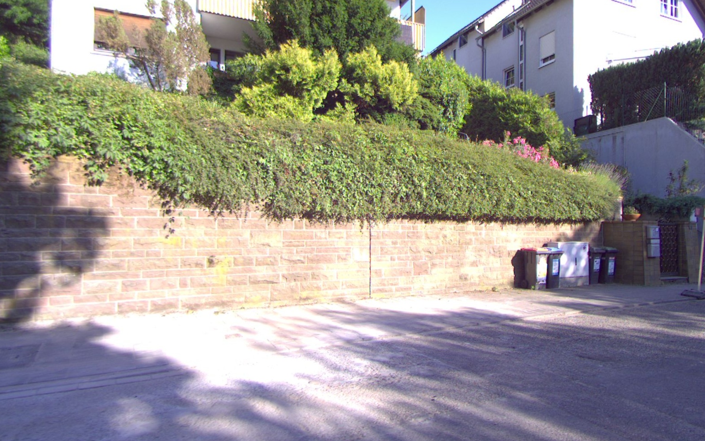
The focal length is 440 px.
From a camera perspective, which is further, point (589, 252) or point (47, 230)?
point (589, 252)

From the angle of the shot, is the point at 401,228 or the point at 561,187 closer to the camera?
the point at 401,228

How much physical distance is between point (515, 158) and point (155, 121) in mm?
8103

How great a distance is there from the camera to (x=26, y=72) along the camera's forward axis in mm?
6295

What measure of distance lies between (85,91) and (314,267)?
14.6 ft

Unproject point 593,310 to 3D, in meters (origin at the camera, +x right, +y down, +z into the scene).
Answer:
(4.15, 1.49, 7.48)

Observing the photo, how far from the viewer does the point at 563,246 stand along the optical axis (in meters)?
10.8

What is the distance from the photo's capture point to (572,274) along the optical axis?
10.9 metres

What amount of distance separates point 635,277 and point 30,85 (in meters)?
13.2

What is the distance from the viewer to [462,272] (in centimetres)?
975

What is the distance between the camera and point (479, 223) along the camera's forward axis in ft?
33.0

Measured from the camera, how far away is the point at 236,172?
7445 mm

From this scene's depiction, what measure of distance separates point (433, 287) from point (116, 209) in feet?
19.8

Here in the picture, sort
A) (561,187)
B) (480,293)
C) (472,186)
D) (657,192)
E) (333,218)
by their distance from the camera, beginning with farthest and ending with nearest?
1. (657,192)
2. (561,187)
3. (472,186)
4. (480,293)
5. (333,218)

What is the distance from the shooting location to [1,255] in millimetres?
6028

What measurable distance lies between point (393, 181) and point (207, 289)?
12.8 feet

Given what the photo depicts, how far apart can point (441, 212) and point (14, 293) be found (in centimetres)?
732

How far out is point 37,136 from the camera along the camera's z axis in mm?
6112

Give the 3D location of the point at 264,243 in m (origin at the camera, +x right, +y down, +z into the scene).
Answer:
(-1.51, 0.38, 7.71)

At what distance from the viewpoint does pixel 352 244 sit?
8.49m

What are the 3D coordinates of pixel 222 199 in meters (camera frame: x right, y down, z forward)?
(-2.13, -0.32, 7.38)

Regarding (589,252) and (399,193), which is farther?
(589,252)

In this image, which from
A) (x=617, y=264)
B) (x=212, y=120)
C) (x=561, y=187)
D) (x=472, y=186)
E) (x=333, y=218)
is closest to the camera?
(x=212, y=120)
